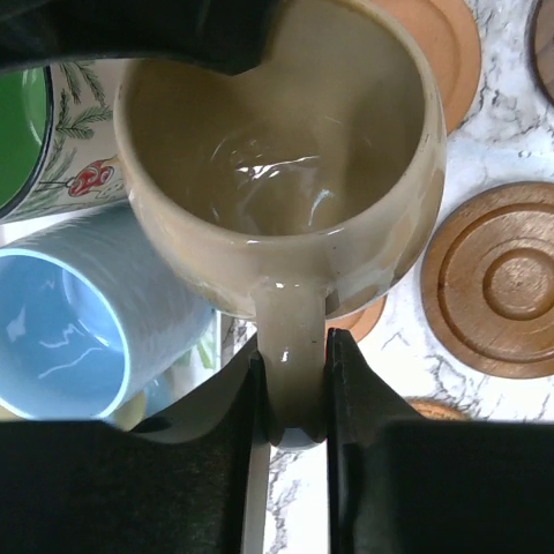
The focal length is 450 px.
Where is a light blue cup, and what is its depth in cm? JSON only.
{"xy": [55, 329], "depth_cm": 26.3}
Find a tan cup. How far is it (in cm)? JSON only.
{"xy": [286, 150], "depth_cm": 16.8}
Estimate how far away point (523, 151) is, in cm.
23.0
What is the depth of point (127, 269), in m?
0.208
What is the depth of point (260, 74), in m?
0.151
